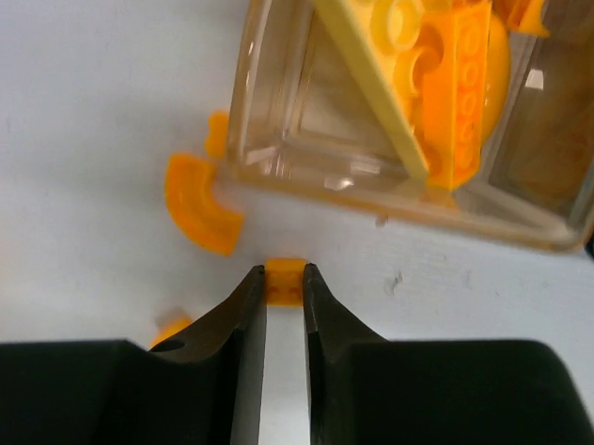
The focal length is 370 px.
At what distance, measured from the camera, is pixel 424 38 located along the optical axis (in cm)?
9.5

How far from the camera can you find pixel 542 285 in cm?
14.8

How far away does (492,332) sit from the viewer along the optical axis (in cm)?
15.5

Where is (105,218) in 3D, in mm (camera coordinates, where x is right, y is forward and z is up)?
(-79, 153, 2)

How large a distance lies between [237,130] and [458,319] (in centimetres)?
12.6

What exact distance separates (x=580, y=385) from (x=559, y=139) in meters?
0.110

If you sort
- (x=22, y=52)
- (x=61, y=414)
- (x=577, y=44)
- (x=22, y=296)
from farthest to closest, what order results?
(x=22, y=296) > (x=22, y=52) > (x=577, y=44) > (x=61, y=414)

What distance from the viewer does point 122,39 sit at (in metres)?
0.134

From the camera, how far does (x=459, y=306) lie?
0.502 feet

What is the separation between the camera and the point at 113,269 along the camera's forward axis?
6.26 inches

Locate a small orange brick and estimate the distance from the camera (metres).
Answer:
[286,282], 0.145 metres

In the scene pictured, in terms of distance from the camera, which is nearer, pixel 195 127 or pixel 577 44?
pixel 577 44

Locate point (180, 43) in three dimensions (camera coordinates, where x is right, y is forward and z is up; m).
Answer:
(-0.042, 0.133, 0.064)

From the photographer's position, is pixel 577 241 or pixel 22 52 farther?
pixel 22 52

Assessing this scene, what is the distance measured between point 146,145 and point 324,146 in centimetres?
6.9

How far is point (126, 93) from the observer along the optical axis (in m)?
0.139

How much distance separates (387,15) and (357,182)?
64mm

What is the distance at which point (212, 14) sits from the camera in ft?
0.427
